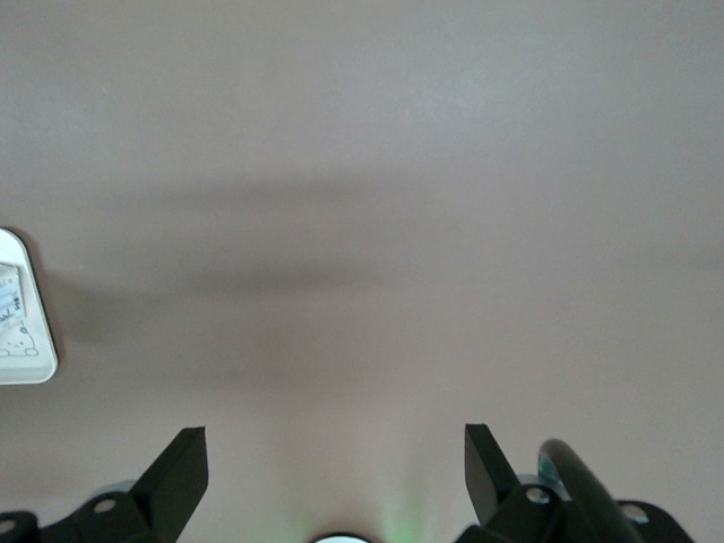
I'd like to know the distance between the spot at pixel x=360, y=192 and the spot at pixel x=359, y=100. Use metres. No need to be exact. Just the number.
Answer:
0.10
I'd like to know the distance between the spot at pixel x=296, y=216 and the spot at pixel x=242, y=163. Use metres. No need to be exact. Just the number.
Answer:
0.09
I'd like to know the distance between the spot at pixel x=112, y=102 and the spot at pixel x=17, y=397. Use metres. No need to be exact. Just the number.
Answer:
0.45
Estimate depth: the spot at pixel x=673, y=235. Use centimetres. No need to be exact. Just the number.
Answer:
53
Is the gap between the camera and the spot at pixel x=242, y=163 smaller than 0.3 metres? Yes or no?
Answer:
no
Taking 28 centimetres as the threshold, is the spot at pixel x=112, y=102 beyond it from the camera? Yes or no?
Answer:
yes
